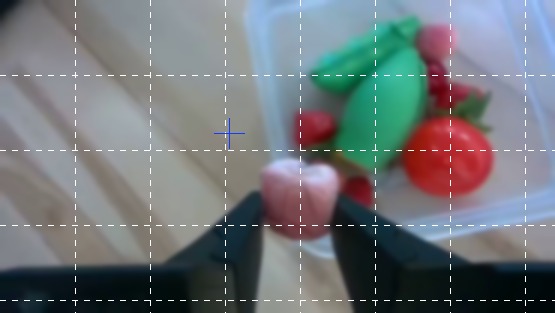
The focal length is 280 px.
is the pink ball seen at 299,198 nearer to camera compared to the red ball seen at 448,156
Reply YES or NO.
YES

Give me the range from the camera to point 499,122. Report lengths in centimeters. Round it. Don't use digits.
twenty-two centimetres

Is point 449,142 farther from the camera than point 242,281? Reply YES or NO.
YES

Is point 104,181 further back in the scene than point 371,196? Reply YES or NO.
YES

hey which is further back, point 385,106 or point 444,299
point 385,106

